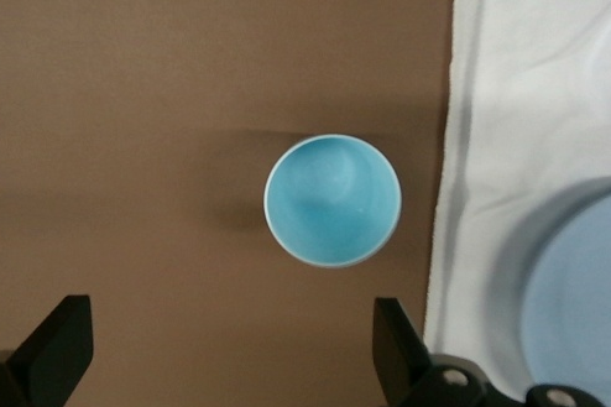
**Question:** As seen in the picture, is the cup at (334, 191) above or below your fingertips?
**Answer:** above

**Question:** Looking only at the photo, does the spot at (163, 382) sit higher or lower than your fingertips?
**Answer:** lower

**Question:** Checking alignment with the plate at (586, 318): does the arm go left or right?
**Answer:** right

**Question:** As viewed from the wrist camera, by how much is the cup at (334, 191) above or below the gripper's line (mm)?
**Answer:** 12 mm up

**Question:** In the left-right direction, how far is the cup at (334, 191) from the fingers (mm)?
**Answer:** 62 mm to the right

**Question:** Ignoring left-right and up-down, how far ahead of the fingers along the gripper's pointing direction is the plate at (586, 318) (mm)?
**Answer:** approx. 181 mm

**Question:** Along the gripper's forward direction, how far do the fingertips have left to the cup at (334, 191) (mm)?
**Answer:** approx. 183 mm

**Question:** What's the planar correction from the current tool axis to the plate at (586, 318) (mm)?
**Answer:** 250 mm to the right, then 83 mm down

